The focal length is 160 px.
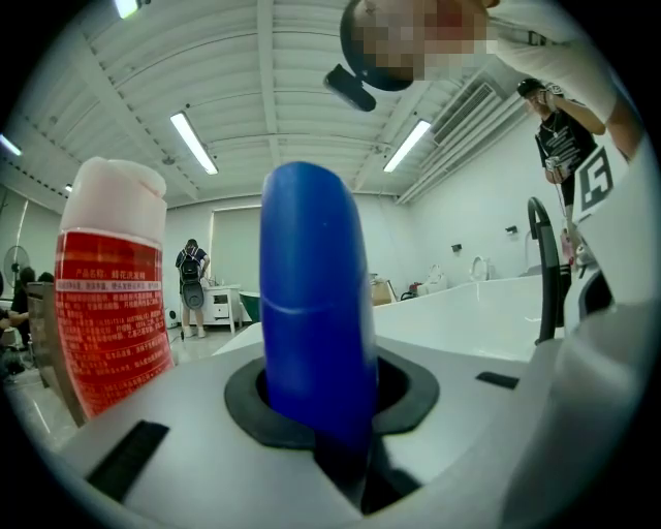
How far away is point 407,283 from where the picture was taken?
3510mm

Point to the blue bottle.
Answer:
(315, 301)

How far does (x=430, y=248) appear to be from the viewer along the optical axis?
3.427 metres

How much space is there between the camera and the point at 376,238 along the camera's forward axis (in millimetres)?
3613

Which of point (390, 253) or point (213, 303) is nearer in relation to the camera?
point (213, 303)

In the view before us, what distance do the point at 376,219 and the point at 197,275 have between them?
387.2cm

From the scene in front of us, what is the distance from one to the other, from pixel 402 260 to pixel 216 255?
14.095 ft

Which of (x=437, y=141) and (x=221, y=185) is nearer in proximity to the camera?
(x=437, y=141)

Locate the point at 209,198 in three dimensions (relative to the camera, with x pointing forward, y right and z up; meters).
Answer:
(2.761, -2.665, 1.394)

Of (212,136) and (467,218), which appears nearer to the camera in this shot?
(212,136)

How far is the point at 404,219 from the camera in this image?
12.559 ft

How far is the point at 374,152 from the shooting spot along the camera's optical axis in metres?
2.081

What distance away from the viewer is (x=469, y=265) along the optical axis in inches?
96.89

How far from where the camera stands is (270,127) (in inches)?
63.62

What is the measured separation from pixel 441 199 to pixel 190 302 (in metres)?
5.202

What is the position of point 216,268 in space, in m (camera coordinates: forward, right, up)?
(2.916, -2.467, -0.123)

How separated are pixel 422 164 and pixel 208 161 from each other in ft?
13.065

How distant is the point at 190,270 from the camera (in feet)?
6.506
